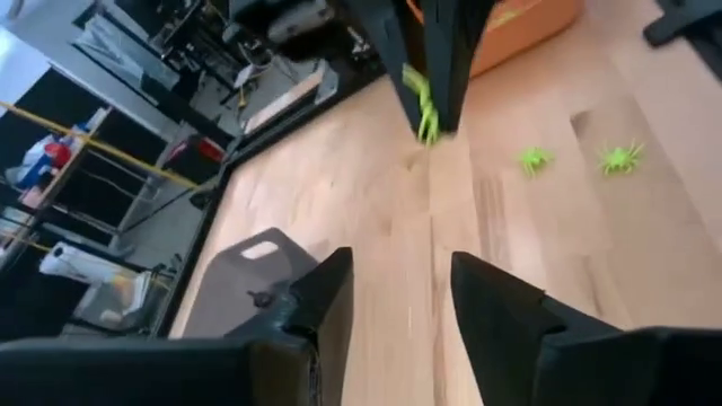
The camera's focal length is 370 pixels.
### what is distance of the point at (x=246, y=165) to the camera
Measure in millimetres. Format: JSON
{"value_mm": 775}

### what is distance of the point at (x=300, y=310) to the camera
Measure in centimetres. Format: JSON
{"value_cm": 6.8}

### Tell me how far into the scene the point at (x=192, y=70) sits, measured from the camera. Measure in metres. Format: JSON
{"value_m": 4.697}

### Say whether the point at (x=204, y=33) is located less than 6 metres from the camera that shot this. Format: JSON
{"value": true}

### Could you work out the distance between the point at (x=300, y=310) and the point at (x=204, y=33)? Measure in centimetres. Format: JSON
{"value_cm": 530.9}

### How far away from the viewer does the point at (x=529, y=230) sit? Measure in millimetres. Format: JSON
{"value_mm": 287}

